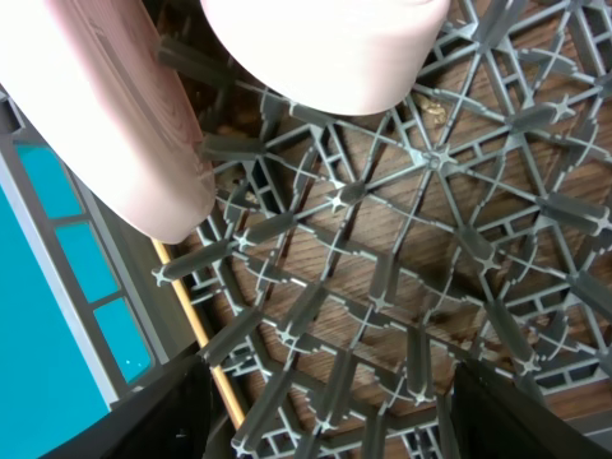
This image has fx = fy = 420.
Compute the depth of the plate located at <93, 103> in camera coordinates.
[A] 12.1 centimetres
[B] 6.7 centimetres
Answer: [A] 12.1 centimetres
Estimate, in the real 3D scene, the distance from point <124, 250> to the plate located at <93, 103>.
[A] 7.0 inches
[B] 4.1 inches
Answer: [A] 7.0 inches
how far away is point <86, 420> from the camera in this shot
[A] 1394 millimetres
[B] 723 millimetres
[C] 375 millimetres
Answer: [C] 375 millimetres
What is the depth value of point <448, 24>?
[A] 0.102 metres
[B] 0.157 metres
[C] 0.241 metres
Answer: [C] 0.241 metres
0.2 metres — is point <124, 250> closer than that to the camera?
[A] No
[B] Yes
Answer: [A] No
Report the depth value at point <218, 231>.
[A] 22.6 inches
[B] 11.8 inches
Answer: [B] 11.8 inches
